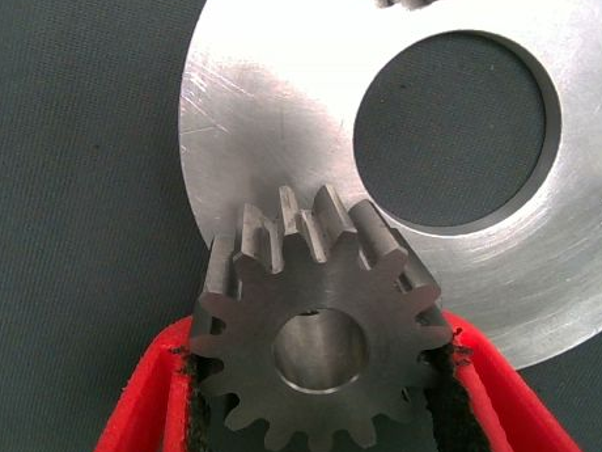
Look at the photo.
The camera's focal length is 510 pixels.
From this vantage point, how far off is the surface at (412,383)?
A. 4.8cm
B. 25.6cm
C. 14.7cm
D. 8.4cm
D. 8.4cm

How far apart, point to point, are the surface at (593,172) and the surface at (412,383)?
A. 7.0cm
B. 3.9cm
A. 7.0cm

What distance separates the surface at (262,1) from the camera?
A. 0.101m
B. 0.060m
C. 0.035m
A. 0.101m

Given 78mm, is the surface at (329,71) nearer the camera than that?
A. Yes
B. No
B. No

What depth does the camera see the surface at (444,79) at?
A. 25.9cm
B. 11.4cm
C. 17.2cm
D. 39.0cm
B. 11.4cm

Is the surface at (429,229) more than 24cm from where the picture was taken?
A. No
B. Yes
A. No

